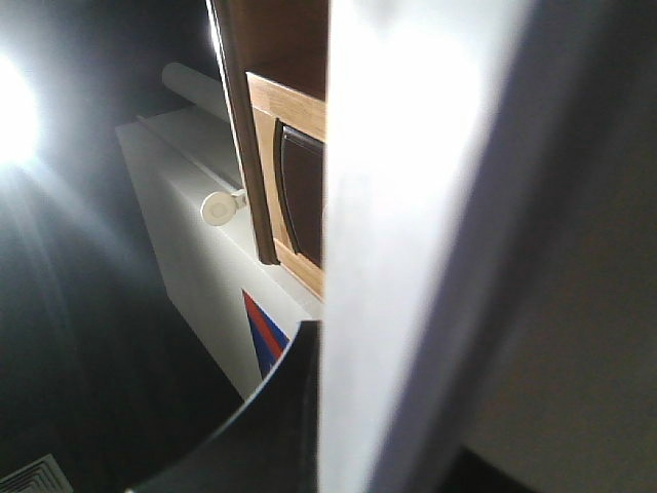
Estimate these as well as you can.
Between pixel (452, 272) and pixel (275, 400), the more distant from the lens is pixel (275, 400).
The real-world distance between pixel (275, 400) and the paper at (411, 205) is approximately 47 millimeters.
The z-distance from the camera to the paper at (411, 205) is 49 millimeters.
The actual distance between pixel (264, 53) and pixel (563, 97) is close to 935 millimeters.
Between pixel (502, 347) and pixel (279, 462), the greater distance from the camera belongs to pixel (502, 347).
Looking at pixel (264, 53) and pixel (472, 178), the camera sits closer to pixel (472, 178).
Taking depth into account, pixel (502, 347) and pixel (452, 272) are 47 millimeters apart.
